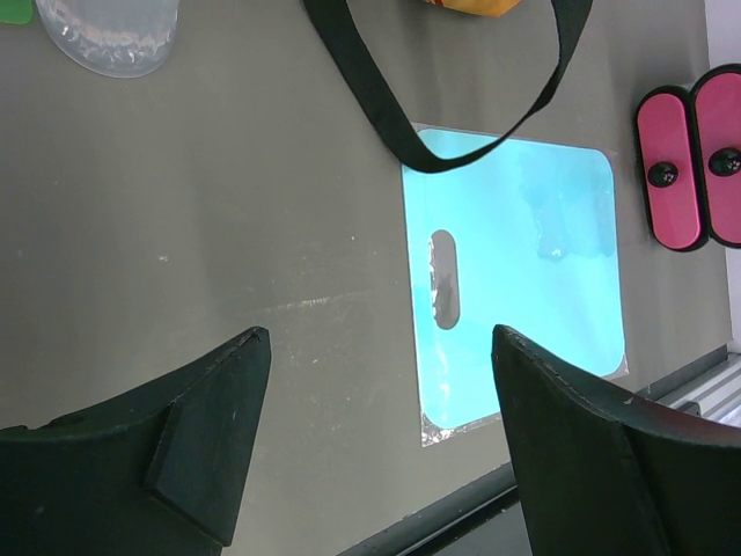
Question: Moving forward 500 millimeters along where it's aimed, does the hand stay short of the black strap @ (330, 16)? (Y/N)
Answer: N

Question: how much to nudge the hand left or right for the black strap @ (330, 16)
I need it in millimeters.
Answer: Left by 37 millimeters

